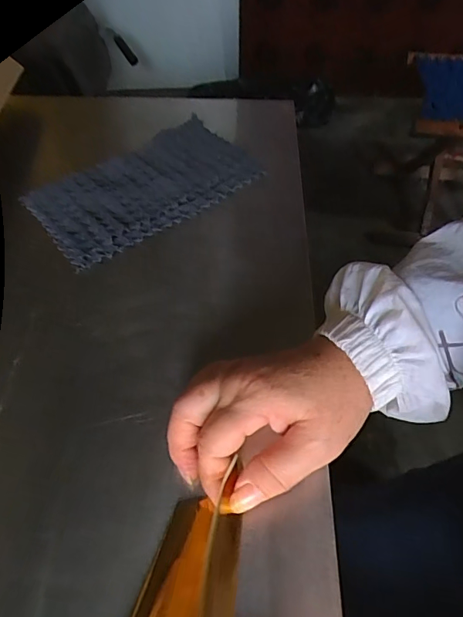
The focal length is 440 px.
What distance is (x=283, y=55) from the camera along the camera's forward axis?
3.373 ft

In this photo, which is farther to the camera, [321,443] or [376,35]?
[376,35]

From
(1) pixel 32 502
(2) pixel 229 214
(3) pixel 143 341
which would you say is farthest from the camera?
(2) pixel 229 214

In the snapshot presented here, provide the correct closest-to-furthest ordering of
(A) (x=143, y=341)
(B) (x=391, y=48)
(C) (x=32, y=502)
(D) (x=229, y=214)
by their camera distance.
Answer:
1. (C) (x=32, y=502)
2. (A) (x=143, y=341)
3. (D) (x=229, y=214)
4. (B) (x=391, y=48)

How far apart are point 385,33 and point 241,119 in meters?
0.681

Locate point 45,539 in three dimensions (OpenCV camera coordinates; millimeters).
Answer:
(-105, 130, 247)

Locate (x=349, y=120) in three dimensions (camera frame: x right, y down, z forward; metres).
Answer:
(0.281, -0.446, 1.040)

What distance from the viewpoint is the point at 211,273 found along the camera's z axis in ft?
1.178

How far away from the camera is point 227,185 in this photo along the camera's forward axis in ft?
1.331

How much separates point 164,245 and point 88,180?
10.6 centimetres

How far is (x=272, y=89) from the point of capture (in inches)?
39.35

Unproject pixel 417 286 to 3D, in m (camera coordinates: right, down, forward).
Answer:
(0.104, -0.012, 0.246)

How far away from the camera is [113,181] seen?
40.7 centimetres

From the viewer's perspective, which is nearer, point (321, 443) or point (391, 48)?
point (321, 443)

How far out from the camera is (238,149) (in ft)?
1.402

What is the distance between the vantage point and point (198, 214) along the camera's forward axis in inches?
15.32

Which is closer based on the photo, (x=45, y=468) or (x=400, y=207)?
(x=45, y=468)

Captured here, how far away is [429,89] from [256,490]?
711 mm

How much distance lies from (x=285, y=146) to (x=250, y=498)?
0.359 metres

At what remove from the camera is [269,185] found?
41.6 centimetres

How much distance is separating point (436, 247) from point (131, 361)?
0.214m

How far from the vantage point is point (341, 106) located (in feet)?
3.364

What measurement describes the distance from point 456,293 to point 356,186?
0.801 meters
